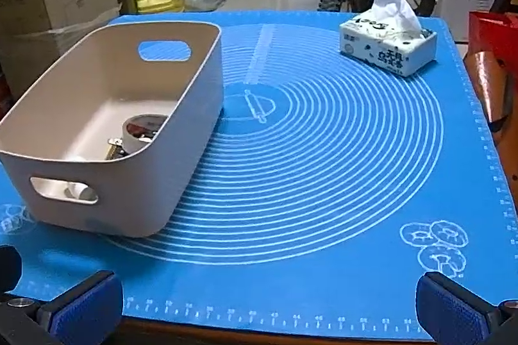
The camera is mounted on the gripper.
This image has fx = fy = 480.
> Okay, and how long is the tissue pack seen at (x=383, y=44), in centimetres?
15.9
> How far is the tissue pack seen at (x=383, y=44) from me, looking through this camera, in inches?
28.0
